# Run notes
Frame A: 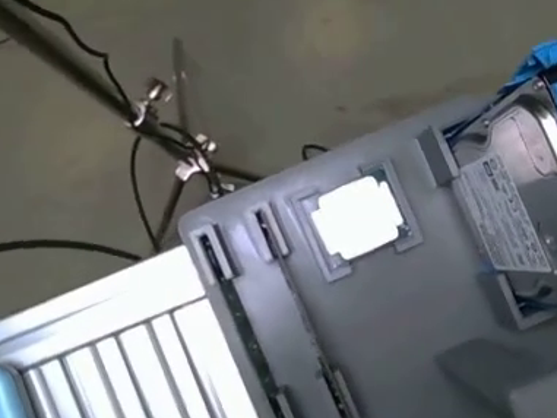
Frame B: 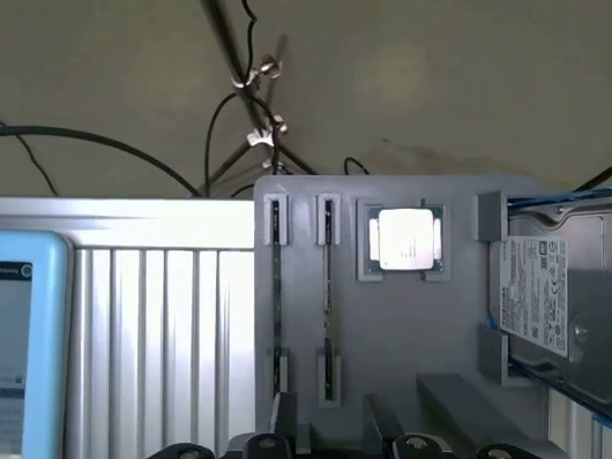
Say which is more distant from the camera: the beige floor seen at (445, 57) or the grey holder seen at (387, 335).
The beige floor
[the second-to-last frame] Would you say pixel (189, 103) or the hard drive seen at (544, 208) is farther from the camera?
Pixel (189, 103)
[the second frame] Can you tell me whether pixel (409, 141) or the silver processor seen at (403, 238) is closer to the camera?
The silver processor seen at (403, 238)
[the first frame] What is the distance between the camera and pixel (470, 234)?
36.0 centimeters
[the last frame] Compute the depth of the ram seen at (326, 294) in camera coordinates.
32.3 centimeters
